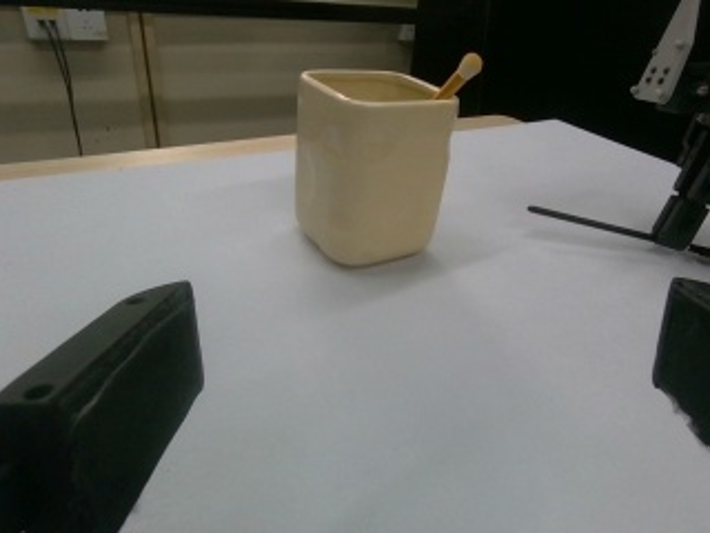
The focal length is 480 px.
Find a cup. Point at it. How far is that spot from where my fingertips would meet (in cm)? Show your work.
Where the fingertips would meet: pixel (421, 298), depth ≈ 11.4 cm
Cup: pixel (373, 125), depth ≈ 26.3 cm
Ahead = object depth - fingertip depth = 26.3 - 11.4 = 14.9 cm
Right of the fingertips ≈ -1.3 cm
Down from the fingertips ≈ -8.5 cm
Straight-line distance = √(ahead² + right² + down²) = √(14.9² + (-1.3)² + (-8.5)²) = 17.2 cm
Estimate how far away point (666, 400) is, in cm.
24.9
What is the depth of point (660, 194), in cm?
50.7
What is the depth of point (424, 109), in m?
0.275
